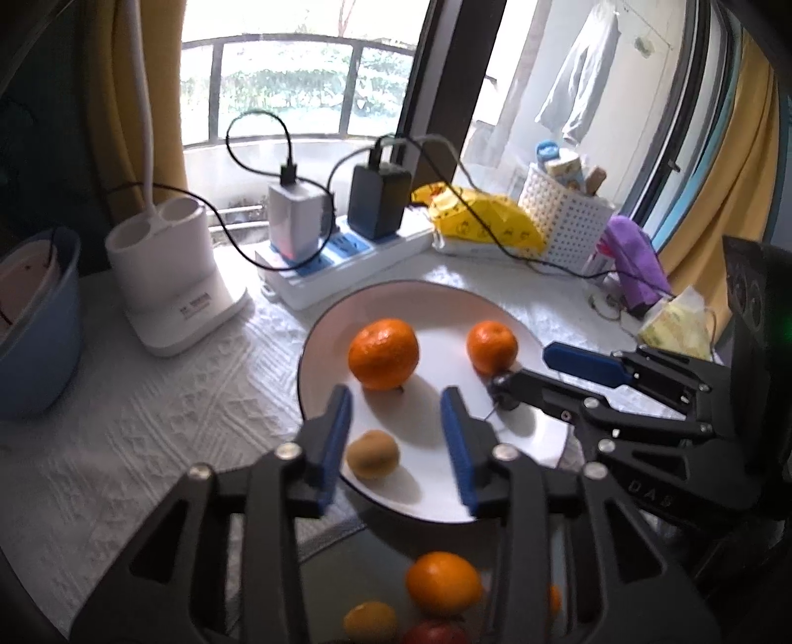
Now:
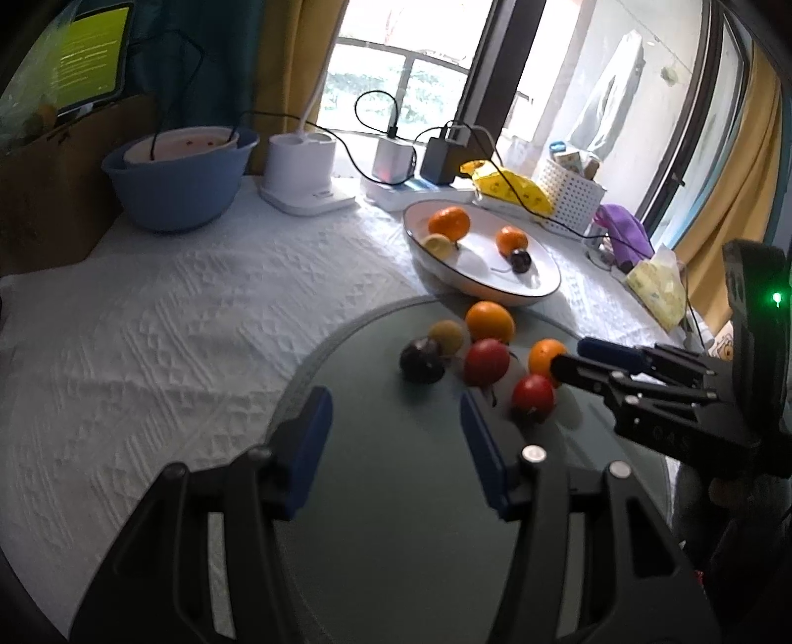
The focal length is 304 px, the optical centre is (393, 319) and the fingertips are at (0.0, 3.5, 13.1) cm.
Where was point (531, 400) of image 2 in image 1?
out of view
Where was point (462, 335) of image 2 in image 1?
[401, 624]
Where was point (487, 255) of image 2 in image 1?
[454, 377]
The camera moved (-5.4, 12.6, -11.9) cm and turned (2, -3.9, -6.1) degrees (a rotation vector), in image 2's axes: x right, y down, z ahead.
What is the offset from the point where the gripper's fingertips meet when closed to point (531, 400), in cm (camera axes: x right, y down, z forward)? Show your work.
In image 1: out of view, so can't triangulate
Depth by eye ≈ 16.2 cm
Right of the camera ≈ 8.2 cm
Down from the camera ≈ 4.8 cm
Offset = (right, down, depth) - fingertips = (8.2, 4.8, 16.2) - (0.0, 3.5, 13.1) = (8.2, 1.3, 3.1) cm
Would closing now pinch that exact spot? no
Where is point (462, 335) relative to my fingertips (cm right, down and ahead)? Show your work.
In image 1: (401, 624)
Lens distortion: too large to triangulate
Depth by eye ≈ 19.7 cm
Right of the camera = (x - centre x) * depth / focal length = (462 - 393) * 19.7 / 304 = 4.5 cm
Down from the camera = (y - centre y) * depth / focal length = (335 - 319) * 19.7 / 304 = 1.0 cm
Offset = (right, down, depth) - fingertips = (4.5, 1.0, 19.7) - (0.0, 3.5, 13.1) = (4.5, -2.5, 6.6) cm
Would closing now pinch that exact spot? no
